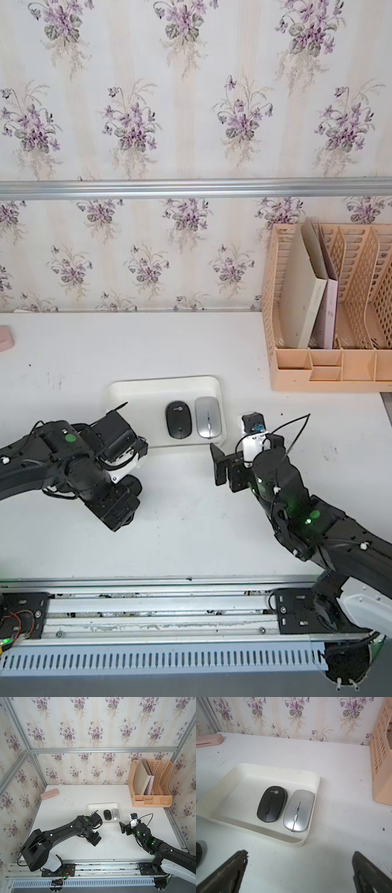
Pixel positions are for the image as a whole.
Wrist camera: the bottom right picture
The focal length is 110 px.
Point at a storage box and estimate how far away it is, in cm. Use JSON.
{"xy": [318, 782], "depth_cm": 29.3}
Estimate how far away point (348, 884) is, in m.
0.175
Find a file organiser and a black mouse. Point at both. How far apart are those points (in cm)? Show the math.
File organiser: at (384, 782), depth ≈ 23.2 cm
Black mouse: at (271, 804), depth ≈ 25.9 cm
Difference across the image ≈ 24.7 cm
Depth difference = 25.9 − 23.2 = 2.7 cm
Total distance = √(difference across the image² + depth difference²) = √(24.7² + 2.7²) = 24.8 cm
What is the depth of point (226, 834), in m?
0.245
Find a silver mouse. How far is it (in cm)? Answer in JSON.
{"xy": [299, 810], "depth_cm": 24.7}
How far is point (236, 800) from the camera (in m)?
0.307
